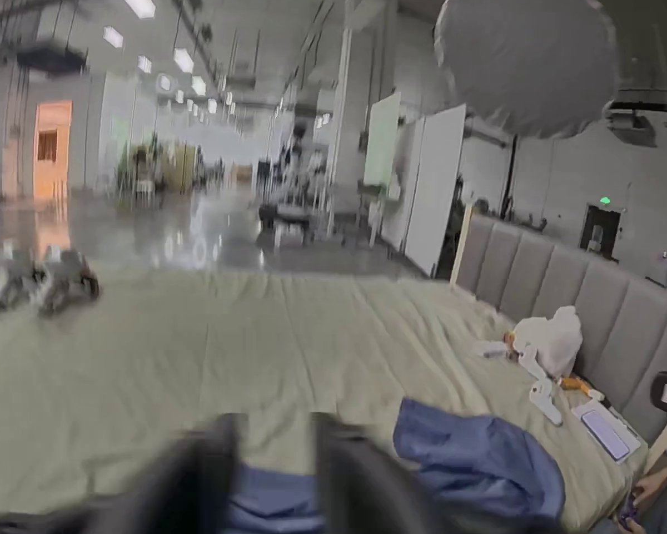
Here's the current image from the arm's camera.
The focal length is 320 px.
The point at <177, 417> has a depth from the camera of 16.7 in.
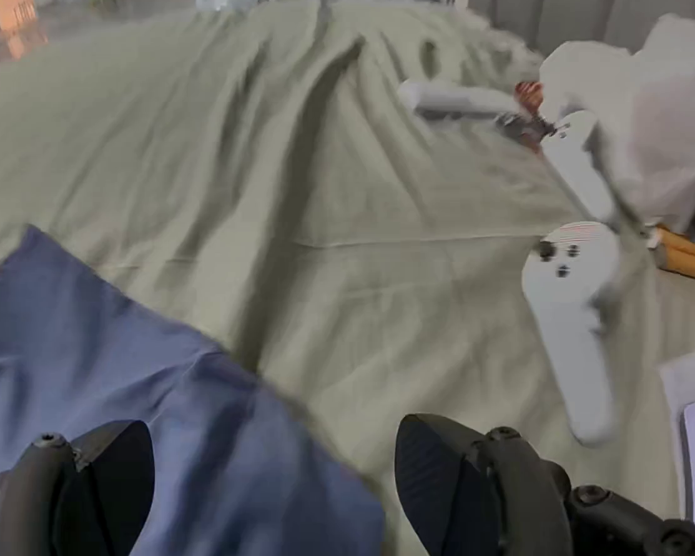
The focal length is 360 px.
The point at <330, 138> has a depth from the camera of 11.1 in.
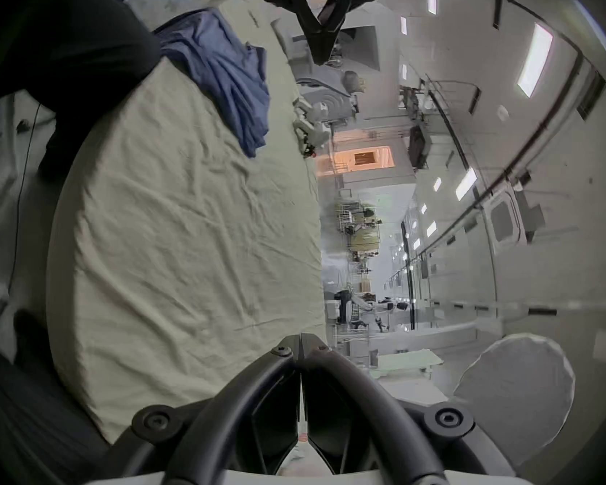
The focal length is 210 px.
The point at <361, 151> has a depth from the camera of 286.3 in.
